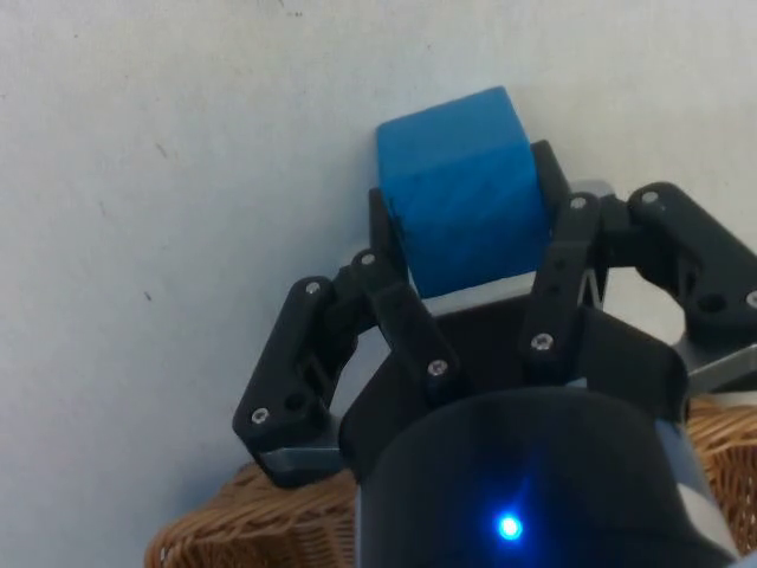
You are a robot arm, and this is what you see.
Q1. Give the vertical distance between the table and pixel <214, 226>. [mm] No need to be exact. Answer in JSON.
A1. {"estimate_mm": 0}

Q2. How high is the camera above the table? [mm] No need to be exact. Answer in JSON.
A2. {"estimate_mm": 259}

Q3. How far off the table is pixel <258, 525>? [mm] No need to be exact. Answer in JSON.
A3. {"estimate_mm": 60}

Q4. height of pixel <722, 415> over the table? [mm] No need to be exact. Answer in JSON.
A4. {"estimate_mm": 49}

